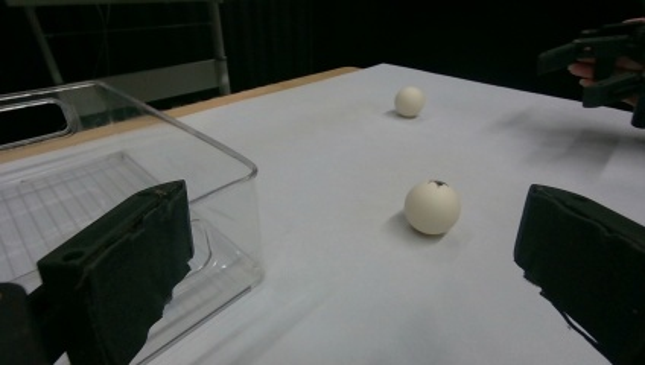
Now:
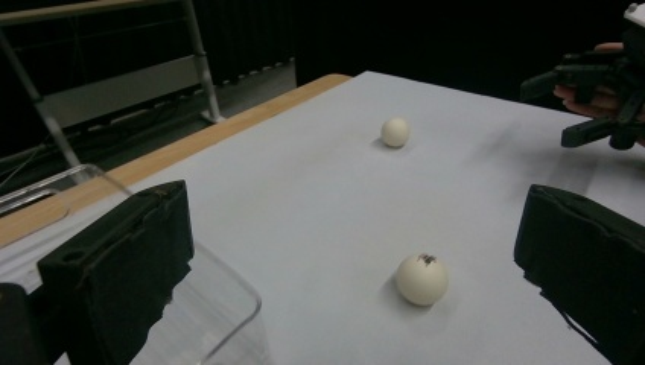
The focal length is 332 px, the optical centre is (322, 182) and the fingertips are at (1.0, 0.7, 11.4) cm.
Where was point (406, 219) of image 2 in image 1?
[417, 170]
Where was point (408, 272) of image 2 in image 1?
[418, 195]
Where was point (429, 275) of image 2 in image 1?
[440, 197]
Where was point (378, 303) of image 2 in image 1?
[383, 233]
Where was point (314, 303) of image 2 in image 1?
[315, 228]
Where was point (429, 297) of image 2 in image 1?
[440, 221]
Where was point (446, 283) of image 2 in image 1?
[458, 210]
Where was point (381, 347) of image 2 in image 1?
[384, 269]
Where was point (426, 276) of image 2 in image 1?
[437, 197]
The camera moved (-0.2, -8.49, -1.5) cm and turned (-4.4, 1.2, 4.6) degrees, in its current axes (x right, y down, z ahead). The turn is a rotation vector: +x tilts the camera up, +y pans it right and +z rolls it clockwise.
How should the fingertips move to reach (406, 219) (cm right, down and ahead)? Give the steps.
In image 1: (417, 170)
Lens distortion: small
Corrected for the turn = (417, 170) rotated by (4.4, -1.2, -4.6) degrees = (408, 137)
Disparity in y = 137 - 219 = -82 px
Pixels from centre = 137 - 182 = -45 px
Depth = (focal length × move down - pixels from centre × move ahead) / disparity = (332 × (-8.49) - (-45) × (-1.5)) / (-82) = (-2818.68 - 67.5) / (-82) = -2886.18 / (-82) = 35.2 cm
Right of the camera = (x - centre x) × depth / focal length = (406 - 322) × 35.2 / 332 = 8.9 cm
Down from the camera = (y - centre y) × depth / focal length = (219 - 182) × 35.2 / 332 = 3.9 cm
From the fingertips = (right, down, depth) - fingertips = (8.9, 3.9, 35.2) - (1.0, 0.7, 11.4) = (7.9, 3.2, 23.8) cm
Between the fingers? no
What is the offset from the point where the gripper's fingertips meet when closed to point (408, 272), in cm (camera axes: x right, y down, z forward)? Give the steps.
In image 1: (418, 195)
Lens distortion: small
Corrected for the turn = (418, 195) rotated by (4.4, -1.2, -4.6) degrees = (410, 162)
Disparity in y = 162 - 272 = -110 px
Pixels from centre = 162 - 182 = -20 px
Depth = (focal length × move down - pixels from centre × move ahead) / disparity = (332 × (-8.49) - (-20) × (-1.5)) / (-110) = (-2818.68 - 30) / (-110) = -2848.68 / (-110) = 25.9 cm
Right of the camera = (x - centre x) × depth / focal length = (408 - 322) × 25.9 / 332 = 6.7 cm
Down from the camera = (y - centre y) × depth / focal length = (272 - 182) × 25.9 / 332 = 7.0 cm
From the fingertips = (right, down, depth) - fingertips = (6.7, 7.0, 25.9) - (1.0, 0.7, 11.4) = (5.7, 6.3, 14.5) cm
Between the fingers? no
